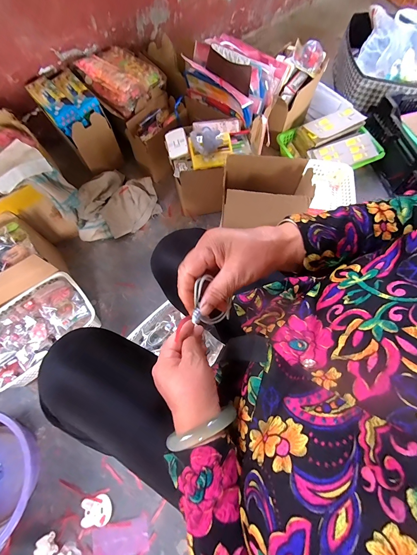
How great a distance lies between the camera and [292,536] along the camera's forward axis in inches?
6.51

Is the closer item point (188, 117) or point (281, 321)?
point (281, 321)

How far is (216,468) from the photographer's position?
0.790 feet

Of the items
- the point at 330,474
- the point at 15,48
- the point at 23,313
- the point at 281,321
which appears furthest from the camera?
the point at 15,48

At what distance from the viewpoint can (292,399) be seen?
0.692 feet

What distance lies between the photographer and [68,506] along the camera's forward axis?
64.8cm

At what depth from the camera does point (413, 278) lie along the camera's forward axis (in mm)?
193

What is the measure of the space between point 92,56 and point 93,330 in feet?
3.243

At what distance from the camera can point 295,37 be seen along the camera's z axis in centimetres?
150.7

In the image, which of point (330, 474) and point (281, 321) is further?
point (281, 321)

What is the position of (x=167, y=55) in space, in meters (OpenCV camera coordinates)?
(-0.155, -0.838, 1.034)

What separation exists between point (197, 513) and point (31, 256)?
647 mm

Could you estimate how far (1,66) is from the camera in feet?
2.702

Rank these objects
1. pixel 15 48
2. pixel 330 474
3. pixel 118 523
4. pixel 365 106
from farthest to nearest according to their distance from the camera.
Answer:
pixel 365 106, pixel 15 48, pixel 118 523, pixel 330 474

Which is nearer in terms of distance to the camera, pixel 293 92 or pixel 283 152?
pixel 293 92

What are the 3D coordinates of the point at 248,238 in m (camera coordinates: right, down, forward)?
(0.039, -0.037, 0.266)

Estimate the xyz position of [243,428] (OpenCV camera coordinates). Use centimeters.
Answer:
(3.4, 14.8, 26.9)

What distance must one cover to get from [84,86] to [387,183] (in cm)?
108.4

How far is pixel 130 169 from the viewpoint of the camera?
103.5 centimetres

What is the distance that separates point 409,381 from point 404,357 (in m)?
0.015

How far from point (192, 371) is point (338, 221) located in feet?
0.714

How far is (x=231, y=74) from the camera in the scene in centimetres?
72.8

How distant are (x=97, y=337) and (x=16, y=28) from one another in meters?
0.978
